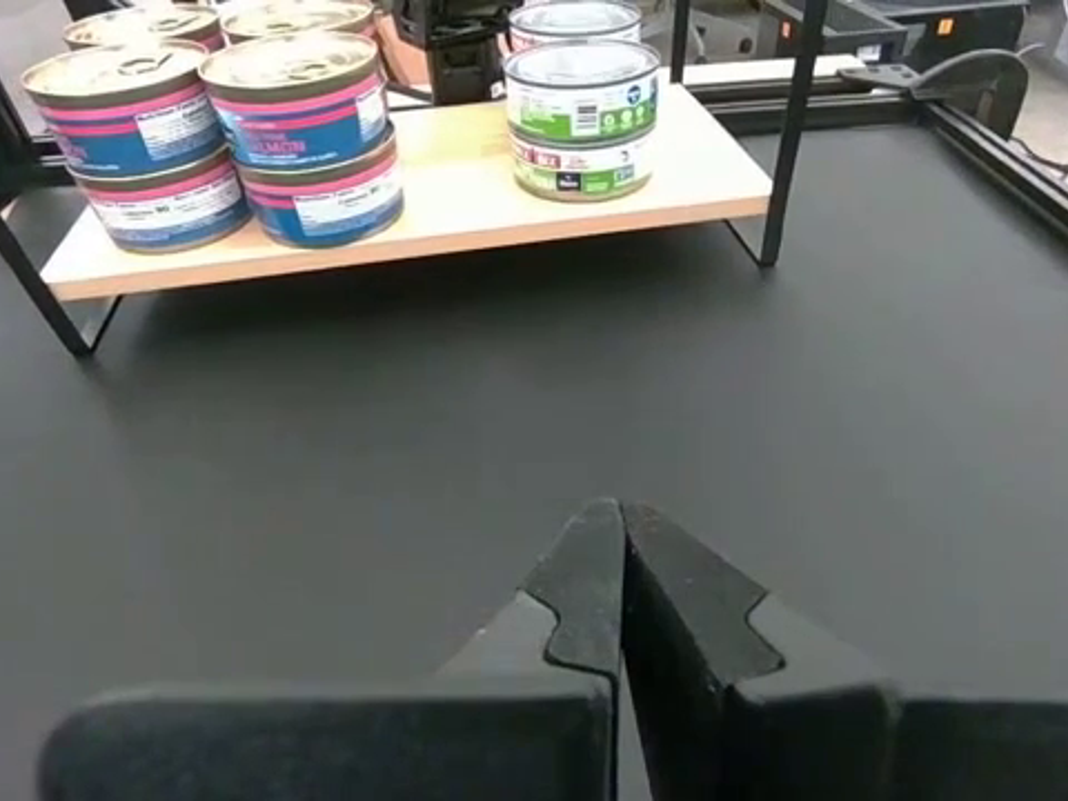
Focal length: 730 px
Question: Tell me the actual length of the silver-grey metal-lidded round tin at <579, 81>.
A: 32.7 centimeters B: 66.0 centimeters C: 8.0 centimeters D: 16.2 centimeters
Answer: C

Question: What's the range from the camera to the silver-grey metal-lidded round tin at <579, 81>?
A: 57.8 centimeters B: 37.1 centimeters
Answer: B

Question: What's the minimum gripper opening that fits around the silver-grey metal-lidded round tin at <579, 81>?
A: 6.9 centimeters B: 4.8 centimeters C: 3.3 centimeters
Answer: B

